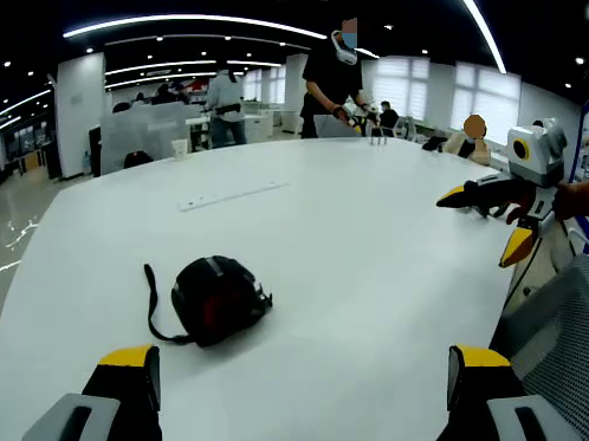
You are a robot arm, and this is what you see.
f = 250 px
Input: What is the distance between the camera and pixel (363,273)? No need to be exact. Tell me briefly.
Output: About 358 millimeters from the camera.
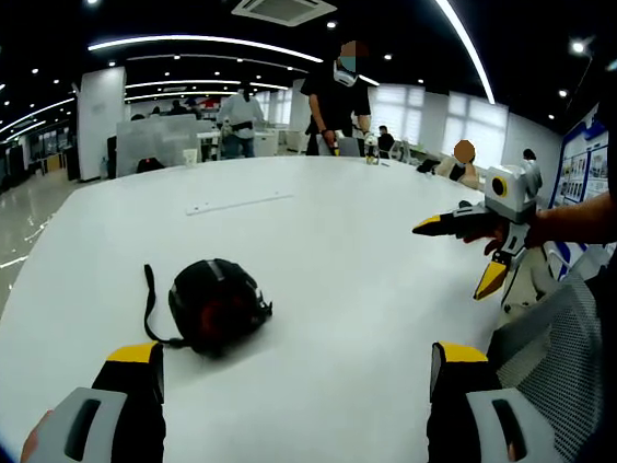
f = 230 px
Input: What is the distance between the camera and pixel (414,379)? No need to be exact. Tell me briefly.
Output: About 193 millimeters from the camera.
